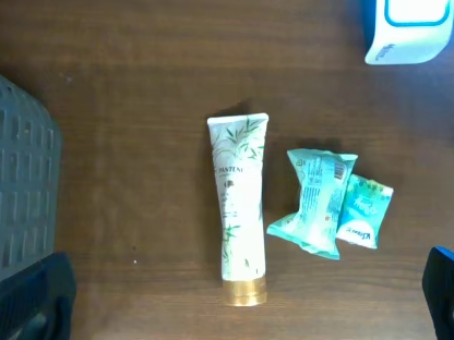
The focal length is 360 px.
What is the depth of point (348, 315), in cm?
41.7
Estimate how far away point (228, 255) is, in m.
0.379
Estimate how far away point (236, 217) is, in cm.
38.6
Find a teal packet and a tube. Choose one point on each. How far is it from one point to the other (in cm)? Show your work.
Teal packet: at (306, 227), depth ≈ 38.2 cm
Tube: at (237, 132), depth ≈ 41.3 cm
Gap in the image plane ≈ 12.8 cm
Depth gap = 41.3 - 38.2 = 3.1 cm
Distance = √(gap in the image plane² + depth gap²) = √(12.8² + 3.1²) = 13.2 cm
